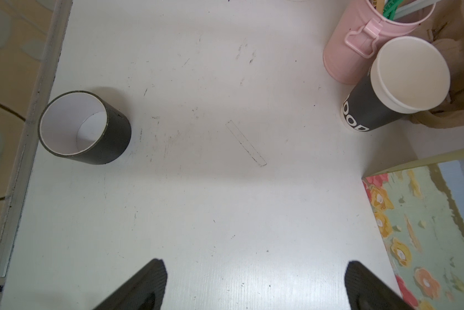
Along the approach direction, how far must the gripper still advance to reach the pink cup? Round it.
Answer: Roughly 23 cm.
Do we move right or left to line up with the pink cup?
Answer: Right.
